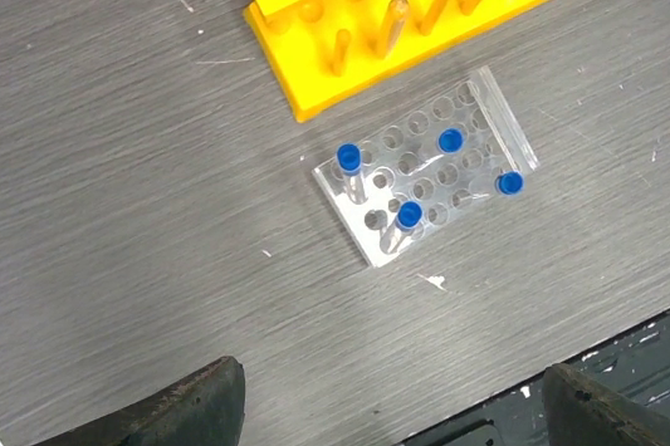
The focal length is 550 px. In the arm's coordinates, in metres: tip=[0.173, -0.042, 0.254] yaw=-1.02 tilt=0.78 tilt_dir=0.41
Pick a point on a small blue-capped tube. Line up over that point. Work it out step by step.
Small blue-capped tube: pixel (351, 163)
Where the gripper would land: (351, 292)
Error right in the picture: about -0.003 m
Error up in the picture: about 0.078 m
Picture right, in the arm's axes = (cos(yaw), sin(yaw)) = (cos(-1.02), sin(-1.02)) = (0.523, -0.852)
Picture up, in the arm's axes = (-sin(yaw), cos(yaw)) = (0.852, 0.523)
Move = error right * picture right + error up * picture up = -0.003 * (0.523, -0.852) + 0.078 * (0.852, 0.523) = (0.065, 0.043) m
Target = tip + move = (0.173, -0.042) + (0.065, 0.043) = (0.238, 0.001) m
Length of the move = sqrt(0.065^2 + 0.043^2) = 0.078 m
Lined up already (within 0.02 m)? 0.078 >= 0.02, so no
